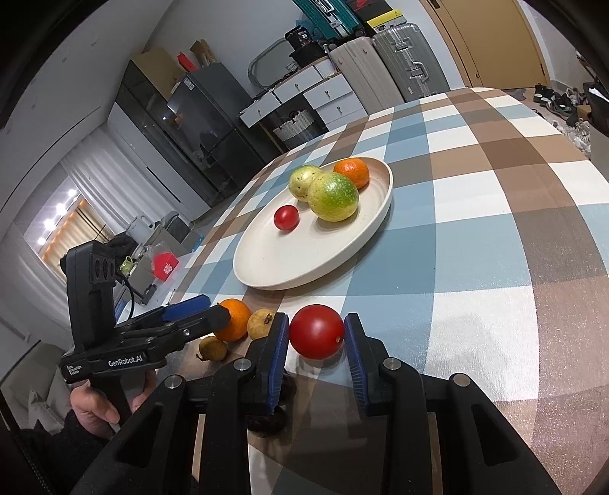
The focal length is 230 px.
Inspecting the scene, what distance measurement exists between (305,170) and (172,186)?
10.989ft

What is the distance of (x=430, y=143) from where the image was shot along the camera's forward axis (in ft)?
0.823

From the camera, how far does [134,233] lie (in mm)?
1272

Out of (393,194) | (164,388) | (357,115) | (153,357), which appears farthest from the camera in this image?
(357,115)

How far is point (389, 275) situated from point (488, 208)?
0.327 feet

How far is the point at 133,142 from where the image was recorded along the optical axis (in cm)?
217.3

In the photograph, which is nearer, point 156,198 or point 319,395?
point 319,395

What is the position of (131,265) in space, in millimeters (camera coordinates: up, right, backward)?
(-10, -1255, -1228)

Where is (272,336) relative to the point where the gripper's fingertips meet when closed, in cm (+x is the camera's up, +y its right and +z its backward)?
(0.4, -2.0, 3.0)

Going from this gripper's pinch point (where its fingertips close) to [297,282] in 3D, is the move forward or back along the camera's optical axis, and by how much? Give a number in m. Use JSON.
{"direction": "forward", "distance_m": 0.050}

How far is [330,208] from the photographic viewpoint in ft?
0.675

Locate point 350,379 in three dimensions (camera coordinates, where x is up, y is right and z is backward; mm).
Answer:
(-69, 21, -127)

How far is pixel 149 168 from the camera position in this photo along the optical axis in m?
2.521

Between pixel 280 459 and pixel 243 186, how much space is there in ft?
8.457

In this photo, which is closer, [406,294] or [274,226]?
[406,294]

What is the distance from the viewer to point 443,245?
0.151 meters

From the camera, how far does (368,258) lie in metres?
0.186

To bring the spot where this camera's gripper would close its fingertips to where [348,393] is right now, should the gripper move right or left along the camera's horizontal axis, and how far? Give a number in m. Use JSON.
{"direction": "right", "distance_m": 0.018}

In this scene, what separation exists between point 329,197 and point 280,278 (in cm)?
9.1

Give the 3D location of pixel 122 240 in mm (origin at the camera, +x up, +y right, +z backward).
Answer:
(201, -1639, -1474)

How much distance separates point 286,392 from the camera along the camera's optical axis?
141mm

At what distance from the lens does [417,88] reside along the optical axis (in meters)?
1.125

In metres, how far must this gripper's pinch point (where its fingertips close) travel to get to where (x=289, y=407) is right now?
0.062

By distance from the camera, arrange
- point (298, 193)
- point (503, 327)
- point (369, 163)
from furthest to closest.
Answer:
point (298, 193), point (369, 163), point (503, 327)

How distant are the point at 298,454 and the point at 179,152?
306.9 cm

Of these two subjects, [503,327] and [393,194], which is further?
[393,194]

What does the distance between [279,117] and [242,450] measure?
2605 millimetres
